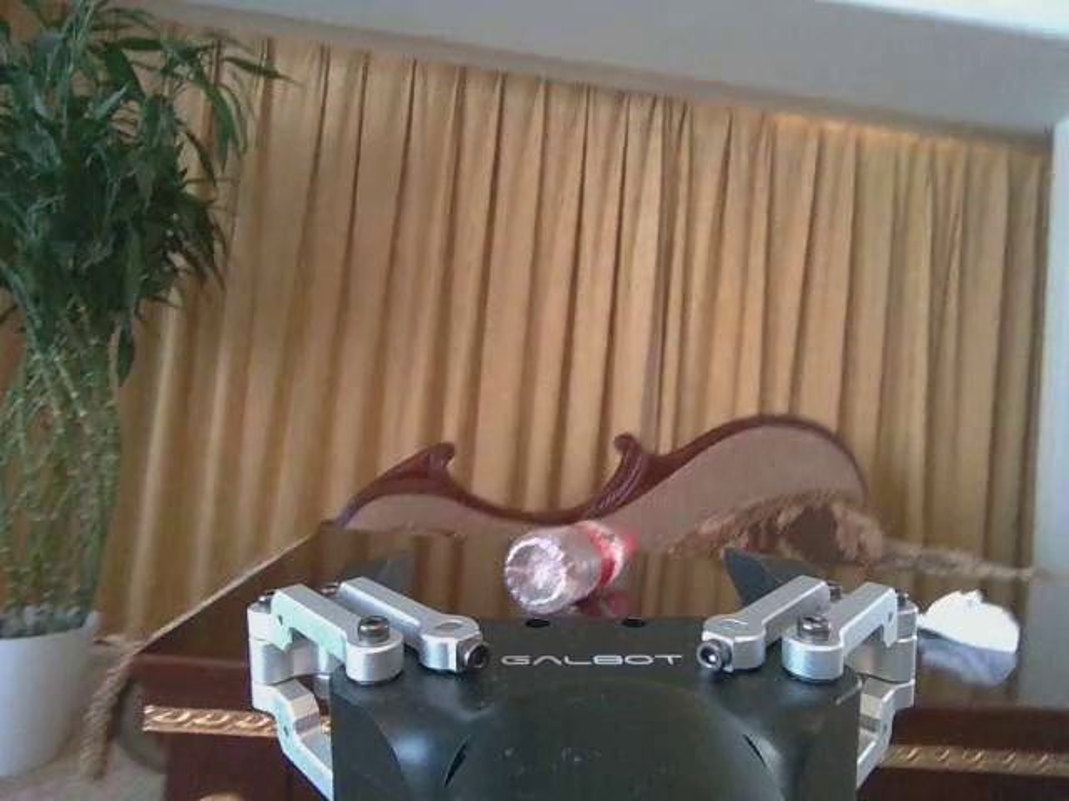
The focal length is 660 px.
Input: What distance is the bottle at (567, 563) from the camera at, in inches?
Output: 19.7 inches.
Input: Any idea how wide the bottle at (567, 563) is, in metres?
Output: 0.062 metres.
